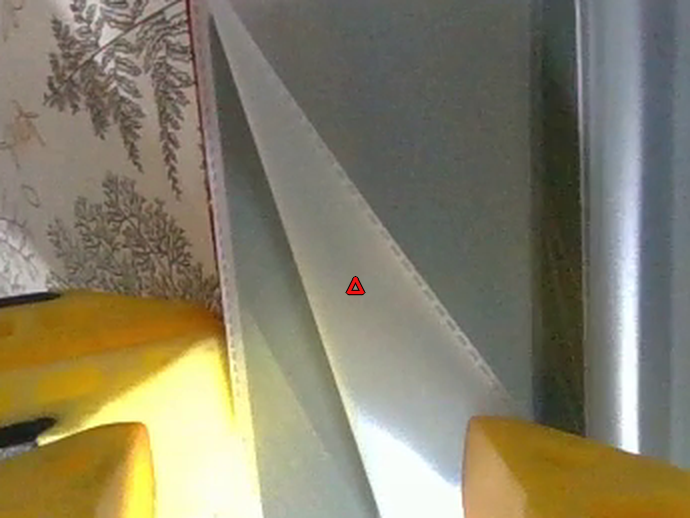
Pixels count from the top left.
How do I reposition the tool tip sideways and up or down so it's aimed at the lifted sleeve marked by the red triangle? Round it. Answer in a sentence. The in-plane displacement between the gripper axis and the lifted sleeve marked by the red triangle amounts to 1 cm to the right and 1 cm up.
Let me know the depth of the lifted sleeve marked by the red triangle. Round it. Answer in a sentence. The camera's distance to the lifted sleeve marked by the red triangle comes out to 11 cm.
